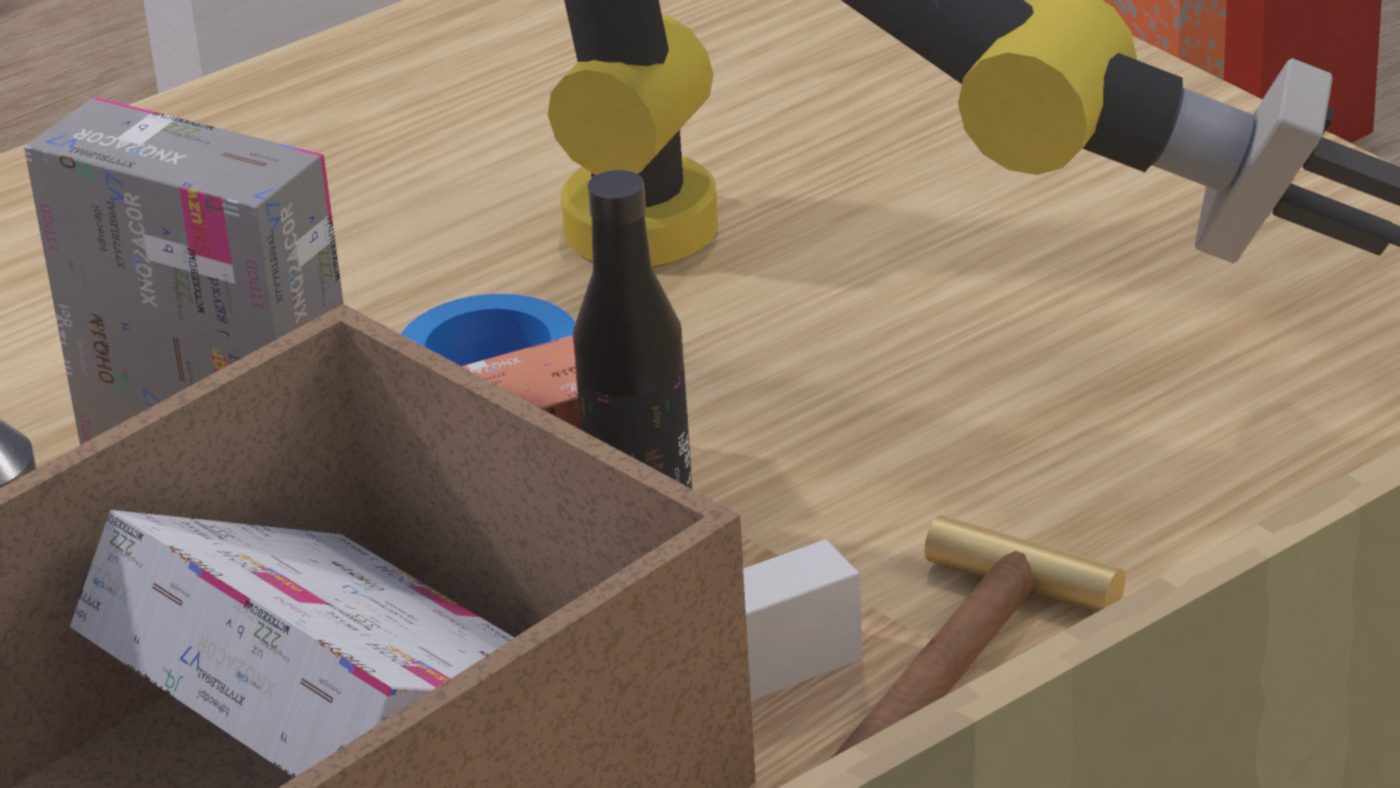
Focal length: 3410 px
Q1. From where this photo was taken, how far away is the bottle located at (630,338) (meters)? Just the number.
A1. 1.84

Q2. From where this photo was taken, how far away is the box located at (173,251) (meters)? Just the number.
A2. 1.89

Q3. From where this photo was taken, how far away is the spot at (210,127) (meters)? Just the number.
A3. 1.91

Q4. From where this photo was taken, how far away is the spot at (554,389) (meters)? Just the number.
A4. 1.93

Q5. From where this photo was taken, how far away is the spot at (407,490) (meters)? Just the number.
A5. 1.86

